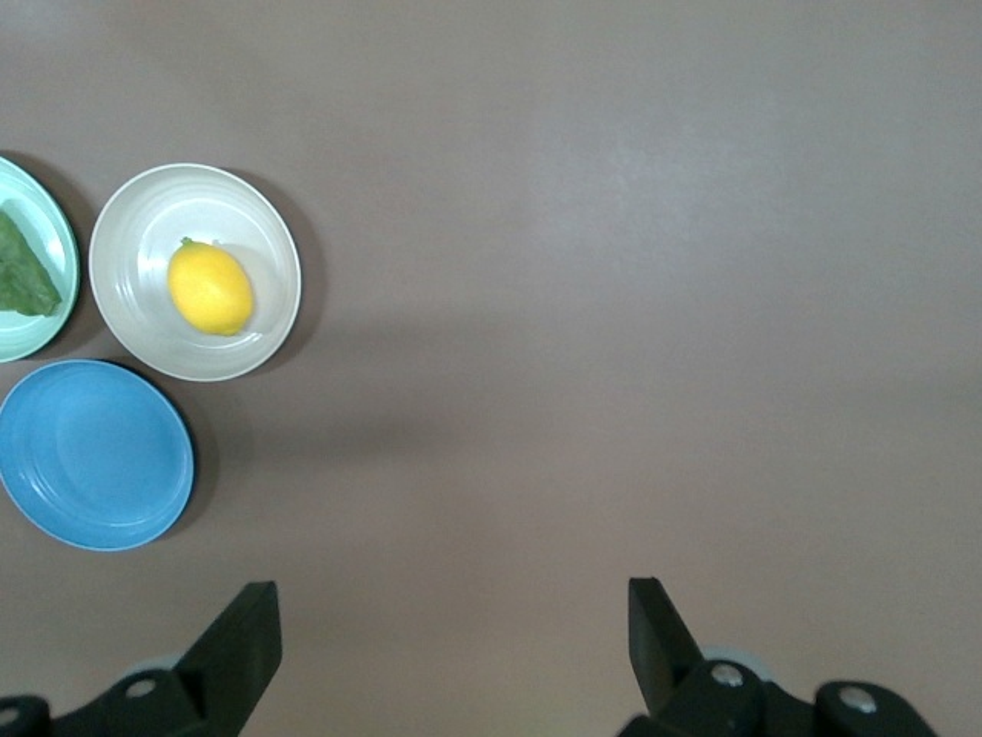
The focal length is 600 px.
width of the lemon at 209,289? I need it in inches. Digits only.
3.2
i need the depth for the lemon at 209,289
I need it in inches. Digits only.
19.9
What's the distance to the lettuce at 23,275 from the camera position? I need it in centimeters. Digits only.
54.7
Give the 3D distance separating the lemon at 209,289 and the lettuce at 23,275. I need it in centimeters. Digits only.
20.0
